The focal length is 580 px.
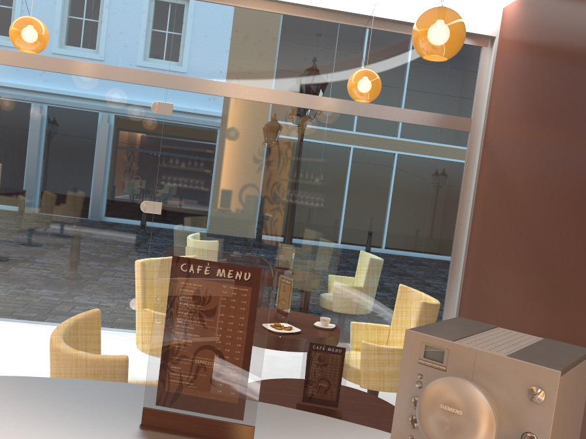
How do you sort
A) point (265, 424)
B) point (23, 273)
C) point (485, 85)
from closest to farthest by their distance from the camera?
1. point (265, 424)
2. point (23, 273)
3. point (485, 85)

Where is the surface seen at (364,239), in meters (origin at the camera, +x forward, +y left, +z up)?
(6.12, -0.76, -0.21)

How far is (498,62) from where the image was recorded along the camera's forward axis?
19.6 ft

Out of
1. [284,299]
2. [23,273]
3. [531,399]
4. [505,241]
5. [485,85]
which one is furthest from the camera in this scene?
[485,85]

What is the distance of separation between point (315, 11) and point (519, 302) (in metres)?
3.44

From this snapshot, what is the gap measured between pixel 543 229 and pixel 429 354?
13.5ft

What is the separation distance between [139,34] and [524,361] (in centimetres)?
555

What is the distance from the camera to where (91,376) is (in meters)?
2.03

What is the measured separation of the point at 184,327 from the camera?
128cm

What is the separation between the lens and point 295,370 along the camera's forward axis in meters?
5.34

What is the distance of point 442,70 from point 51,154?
406cm

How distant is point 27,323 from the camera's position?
578 cm

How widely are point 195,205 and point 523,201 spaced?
3131mm

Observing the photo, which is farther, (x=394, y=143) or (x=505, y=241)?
(x=394, y=143)

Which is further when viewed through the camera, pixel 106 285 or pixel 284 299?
pixel 106 285

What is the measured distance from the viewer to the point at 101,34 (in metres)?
5.69

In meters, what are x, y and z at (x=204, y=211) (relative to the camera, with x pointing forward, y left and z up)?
(5.91, 0.91, 0.09)

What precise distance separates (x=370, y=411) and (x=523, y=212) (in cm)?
308

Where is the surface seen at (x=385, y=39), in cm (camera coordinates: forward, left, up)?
(600, -95, 186)

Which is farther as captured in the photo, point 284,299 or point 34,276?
point 34,276

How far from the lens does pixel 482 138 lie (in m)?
6.10

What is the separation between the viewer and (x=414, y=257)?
20.3 feet

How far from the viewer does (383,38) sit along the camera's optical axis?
5999mm
